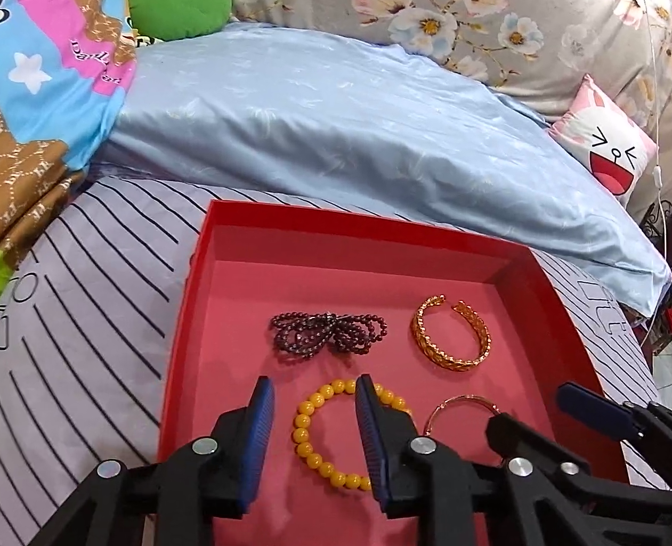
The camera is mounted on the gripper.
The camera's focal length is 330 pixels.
Prompt: Please compare the spot at (559, 292) and the spot at (157, 325) and say which is nearer to the camera.
Response: the spot at (157, 325)

Prompt: How far would I have to move to get from the spot at (559, 292) to the spot at (519, 140) in a straight line?
Response: 44.8cm

Prompt: What's the depth to the spot at (328, 347)?
Response: 18.3cm

Prompt: For my depth test, please say which of the spot at (519, 140) and the spot at (415, 479) is the farther object.
Response: the spot at (519, 140)

Prompt: How far back from the lens is the spot at (562, 246)?
Response: 42.7cm

Prompt: Quick check: how far is the spot at (157, 325) from the spot at (313, 342)?
Response: 9.0cm

